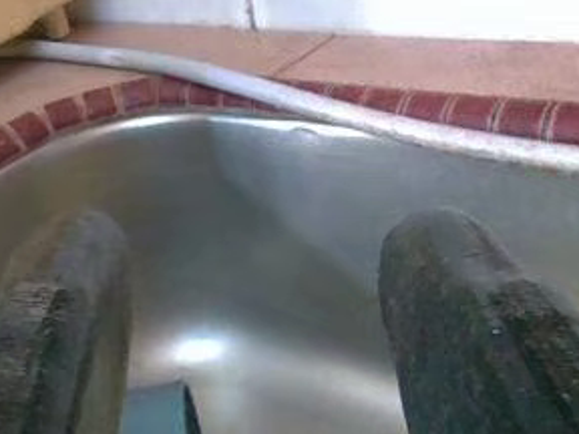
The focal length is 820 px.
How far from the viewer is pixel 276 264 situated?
1.262ft

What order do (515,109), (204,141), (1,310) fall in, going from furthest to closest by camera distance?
(204,141) → (515,109) → (1,310)

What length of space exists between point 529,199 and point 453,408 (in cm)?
22.6

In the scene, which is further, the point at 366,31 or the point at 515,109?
the point at 366,31

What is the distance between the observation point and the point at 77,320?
0.070 meters

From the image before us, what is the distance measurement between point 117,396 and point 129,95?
32.5cm

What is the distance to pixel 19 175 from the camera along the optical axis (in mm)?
366

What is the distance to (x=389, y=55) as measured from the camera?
37.2cm

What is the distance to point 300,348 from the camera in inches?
15.56

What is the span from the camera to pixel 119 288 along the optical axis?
0.087 meters

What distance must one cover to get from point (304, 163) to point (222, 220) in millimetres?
61

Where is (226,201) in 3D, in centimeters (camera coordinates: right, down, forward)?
(-3.1, -0.7, 38.4)

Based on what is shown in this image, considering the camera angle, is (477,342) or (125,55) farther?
(125,55)

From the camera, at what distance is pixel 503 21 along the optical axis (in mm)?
362

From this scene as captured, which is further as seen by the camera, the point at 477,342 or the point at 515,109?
the point at 515,109

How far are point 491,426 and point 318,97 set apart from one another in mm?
273

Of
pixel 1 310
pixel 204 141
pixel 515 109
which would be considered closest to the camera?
pixel 1 310

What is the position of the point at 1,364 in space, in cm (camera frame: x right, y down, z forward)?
(-2.3, 1.2, 6.4)

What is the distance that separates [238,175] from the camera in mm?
375

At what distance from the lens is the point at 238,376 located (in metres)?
0.402

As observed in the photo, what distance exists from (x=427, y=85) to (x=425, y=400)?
26.2cm

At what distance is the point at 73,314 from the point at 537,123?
0.826 feet

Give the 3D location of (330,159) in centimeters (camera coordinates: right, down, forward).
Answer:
(1.6, -2.4, 34.0)
